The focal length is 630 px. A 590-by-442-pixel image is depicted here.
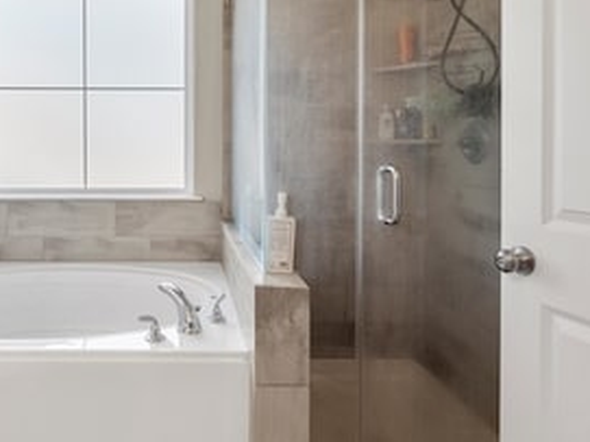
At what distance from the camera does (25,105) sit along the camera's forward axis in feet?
9.30

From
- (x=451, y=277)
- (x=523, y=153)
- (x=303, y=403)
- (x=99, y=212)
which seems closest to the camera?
(x=523, y=153)

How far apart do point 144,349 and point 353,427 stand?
69cm

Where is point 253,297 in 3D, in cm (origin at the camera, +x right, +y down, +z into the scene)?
(-12, 20, 172)

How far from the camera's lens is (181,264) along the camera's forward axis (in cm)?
292

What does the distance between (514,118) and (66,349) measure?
1.27 m

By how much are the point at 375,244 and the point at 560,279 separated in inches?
28.0

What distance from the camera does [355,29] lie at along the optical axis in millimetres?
1922

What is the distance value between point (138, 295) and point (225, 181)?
661mm

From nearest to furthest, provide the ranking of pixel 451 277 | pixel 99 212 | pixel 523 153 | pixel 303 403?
pixel 523 153 → pixel 303 403 → pixel 451 277 → pixel 99 212

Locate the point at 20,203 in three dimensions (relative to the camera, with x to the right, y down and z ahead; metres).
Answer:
(-1.29, -0.08, 2.78)

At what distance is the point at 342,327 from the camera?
202 cm

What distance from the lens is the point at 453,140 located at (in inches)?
79.7

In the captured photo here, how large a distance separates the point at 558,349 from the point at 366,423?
2.57ft

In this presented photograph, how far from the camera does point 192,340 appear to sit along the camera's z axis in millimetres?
1853

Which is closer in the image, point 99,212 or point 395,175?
point 395,175

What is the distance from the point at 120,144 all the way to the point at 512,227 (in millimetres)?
2006

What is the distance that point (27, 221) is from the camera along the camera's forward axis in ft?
9.15

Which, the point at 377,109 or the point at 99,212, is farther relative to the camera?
the point at 99,212

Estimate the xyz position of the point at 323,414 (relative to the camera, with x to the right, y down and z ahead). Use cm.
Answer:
(7, 57, 198)

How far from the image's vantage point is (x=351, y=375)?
6.65 feet

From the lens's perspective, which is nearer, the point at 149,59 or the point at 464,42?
the point at 464,42

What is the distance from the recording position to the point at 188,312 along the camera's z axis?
1944 mm
